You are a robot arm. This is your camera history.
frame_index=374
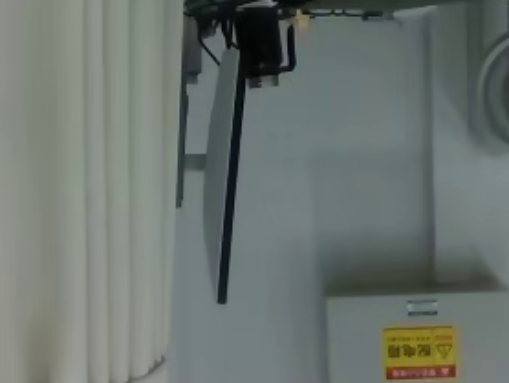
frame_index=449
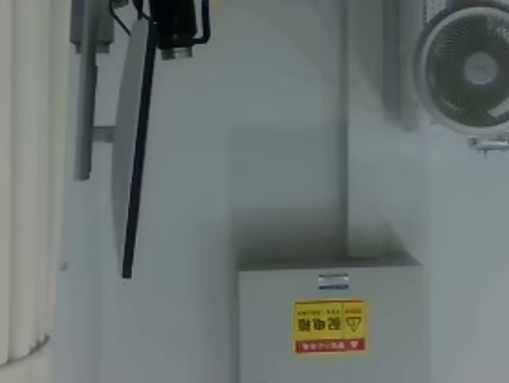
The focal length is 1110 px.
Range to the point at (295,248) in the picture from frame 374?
~3.24 m
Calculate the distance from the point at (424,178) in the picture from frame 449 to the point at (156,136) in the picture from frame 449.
~0.78 m
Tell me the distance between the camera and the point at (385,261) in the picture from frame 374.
~3.23 m
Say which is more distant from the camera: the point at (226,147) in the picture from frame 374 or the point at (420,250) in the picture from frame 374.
The point at (420,250) in the picture from frame 374
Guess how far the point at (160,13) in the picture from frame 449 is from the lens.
~2.15 m
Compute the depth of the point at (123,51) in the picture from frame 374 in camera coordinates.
~0.77 m
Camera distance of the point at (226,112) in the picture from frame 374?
~1.76 m
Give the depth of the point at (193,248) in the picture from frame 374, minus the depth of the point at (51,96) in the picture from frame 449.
2.30 m
